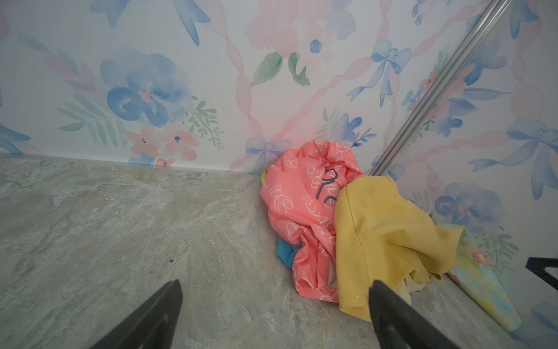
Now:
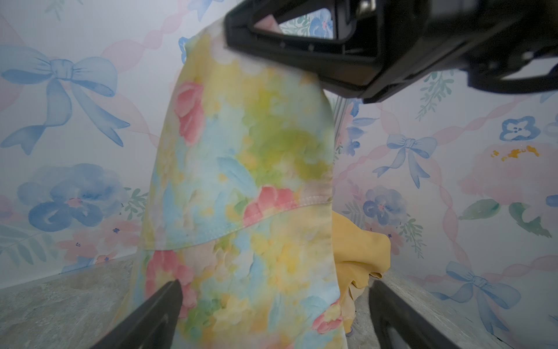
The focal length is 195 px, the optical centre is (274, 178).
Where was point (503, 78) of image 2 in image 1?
moved
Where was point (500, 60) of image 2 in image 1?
moved
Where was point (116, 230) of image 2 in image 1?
[177, 139]
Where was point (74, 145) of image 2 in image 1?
[153, 30]
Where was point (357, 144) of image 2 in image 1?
[459, 123]
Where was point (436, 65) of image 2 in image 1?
moved
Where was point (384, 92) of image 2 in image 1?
moved
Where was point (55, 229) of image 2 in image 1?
[127, 119]
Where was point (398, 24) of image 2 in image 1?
moved
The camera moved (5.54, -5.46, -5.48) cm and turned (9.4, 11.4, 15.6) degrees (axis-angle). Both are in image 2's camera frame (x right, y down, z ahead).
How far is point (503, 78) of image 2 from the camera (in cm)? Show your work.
In image 1: it moved, so can't triangulate
Estimated depth ≈ 10.3 cm
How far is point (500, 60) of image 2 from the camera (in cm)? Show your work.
In image 1: it moved, so can't triangulate
Estimated depth ≈ 9.4 cm
